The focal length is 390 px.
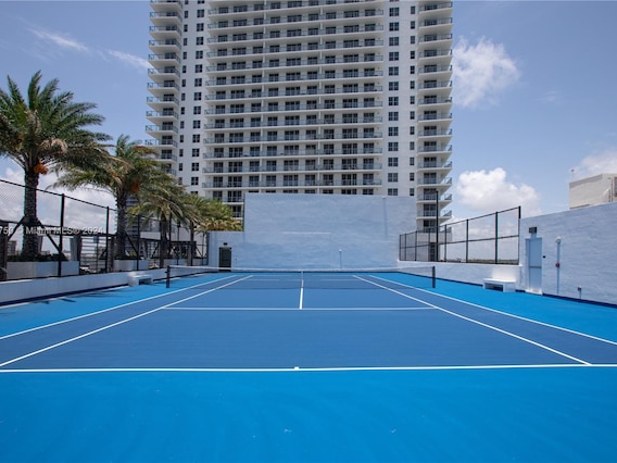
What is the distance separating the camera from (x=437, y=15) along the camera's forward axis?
7274 centimetres

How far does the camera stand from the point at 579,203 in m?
34.9

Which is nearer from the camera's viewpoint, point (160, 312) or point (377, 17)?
point (160, 312)

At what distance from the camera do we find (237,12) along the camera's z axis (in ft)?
257

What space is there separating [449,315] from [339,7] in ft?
256

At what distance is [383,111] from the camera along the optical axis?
73.6 meters

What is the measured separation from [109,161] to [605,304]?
23.0 metres

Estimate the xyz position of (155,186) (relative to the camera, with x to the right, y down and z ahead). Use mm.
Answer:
(-10878, -3212, 27969)

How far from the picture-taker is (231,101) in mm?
76194

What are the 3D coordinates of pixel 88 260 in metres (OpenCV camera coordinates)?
(-13.35, 1.75, 23.85)

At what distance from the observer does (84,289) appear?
18418 mm

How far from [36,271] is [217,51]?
73.6 meters

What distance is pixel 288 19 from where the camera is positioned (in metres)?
77.9

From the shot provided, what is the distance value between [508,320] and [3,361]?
1205 cm

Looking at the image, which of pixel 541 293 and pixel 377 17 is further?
pixel 377 17

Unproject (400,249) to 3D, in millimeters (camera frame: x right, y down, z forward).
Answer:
(9802, 1916, 41637)

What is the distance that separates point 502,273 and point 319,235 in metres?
22.5

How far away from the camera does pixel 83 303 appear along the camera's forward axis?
14.6 meters

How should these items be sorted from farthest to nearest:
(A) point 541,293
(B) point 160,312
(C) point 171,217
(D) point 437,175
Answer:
(D) point 437,175, (C) point 171,217, (A) point 541,293, (B) point 160,312

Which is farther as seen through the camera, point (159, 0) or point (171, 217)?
point (159, 0)

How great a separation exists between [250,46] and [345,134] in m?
26.6

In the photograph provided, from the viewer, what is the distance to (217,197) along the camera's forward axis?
75.2m

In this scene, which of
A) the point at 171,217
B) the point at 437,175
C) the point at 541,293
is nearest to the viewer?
the point at 541,293
